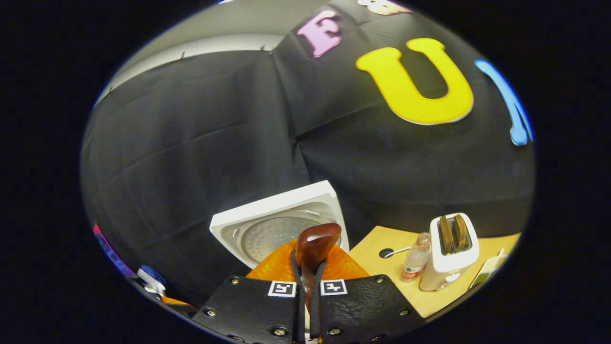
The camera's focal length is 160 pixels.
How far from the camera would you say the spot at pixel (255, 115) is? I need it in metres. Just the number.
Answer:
0.744
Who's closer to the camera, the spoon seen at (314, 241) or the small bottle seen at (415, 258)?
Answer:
spoon
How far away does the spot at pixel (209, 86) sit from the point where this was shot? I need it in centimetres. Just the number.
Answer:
58.2
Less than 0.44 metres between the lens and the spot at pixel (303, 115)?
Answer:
No
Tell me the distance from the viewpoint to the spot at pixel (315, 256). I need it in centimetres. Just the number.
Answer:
8.6
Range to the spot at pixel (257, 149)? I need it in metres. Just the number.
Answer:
0.801
